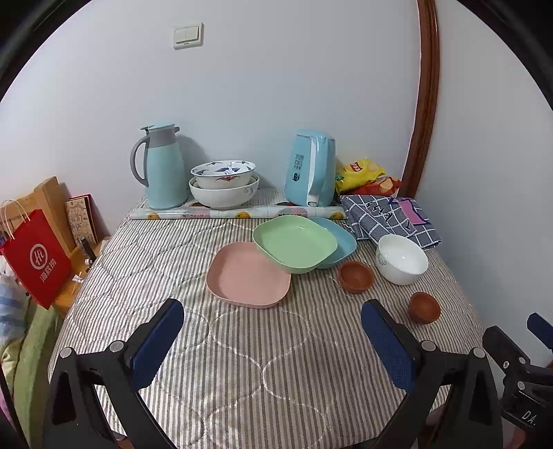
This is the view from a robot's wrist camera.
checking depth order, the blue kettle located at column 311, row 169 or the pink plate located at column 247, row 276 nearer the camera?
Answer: Depth-wise, of the blue kettle located at column 311, row 169 and the pink plate located at column 247, row 276, the nearer is the pink plate.
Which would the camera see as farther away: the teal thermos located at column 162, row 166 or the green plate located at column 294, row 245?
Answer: Comparing the teal thermos located at column 162, row 166 with the green plate located at column 294, row 245, the object at greater depth is the teal thermos.
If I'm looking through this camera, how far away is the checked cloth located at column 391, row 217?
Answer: The camera is separated from the checked cloth located at column 391, row 217 by 515 mm.
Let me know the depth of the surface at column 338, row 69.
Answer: From where the picture was taken, the surface at column 338, row 69 is about 482 mm away.
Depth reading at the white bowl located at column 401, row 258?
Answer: The white bowl located at column 401, row 258 is at a depth of 414 mm.
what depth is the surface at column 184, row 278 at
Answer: In camera coordinates, the surface at column 184, row 278 has a depth of 377 mm.
